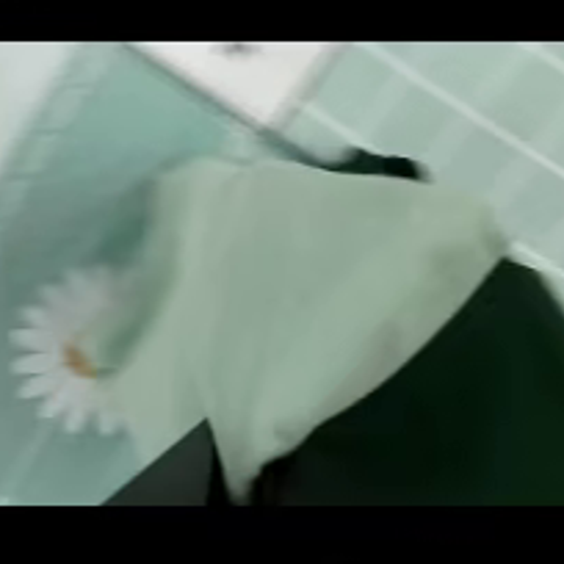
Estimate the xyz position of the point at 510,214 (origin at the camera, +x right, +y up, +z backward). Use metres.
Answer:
(0.153, 0.045, -0.444)

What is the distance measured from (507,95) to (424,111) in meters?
0.05

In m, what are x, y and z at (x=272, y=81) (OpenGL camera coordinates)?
(-0.007, 0.139, -0.447)

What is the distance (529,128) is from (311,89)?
148 millimetres

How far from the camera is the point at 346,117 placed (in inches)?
17.79

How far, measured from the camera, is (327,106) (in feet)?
1.48

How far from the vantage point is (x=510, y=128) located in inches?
17.54

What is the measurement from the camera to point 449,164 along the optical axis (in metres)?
0.45

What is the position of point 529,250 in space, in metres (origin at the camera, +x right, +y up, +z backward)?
(0.166, 0.021, -0.442)

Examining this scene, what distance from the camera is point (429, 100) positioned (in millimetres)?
449

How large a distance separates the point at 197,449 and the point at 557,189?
36.4 centimetres

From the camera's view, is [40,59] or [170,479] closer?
[170,479]

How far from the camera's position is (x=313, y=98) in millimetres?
452

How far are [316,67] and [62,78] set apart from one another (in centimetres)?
17.8

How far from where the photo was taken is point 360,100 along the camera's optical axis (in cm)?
45.2

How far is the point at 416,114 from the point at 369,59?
0.166 feet

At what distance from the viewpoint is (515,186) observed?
0.44m

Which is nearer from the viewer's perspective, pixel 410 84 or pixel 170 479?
pixel 170 479

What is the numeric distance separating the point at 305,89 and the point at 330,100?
1.9cm

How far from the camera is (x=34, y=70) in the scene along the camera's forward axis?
17.29 inches
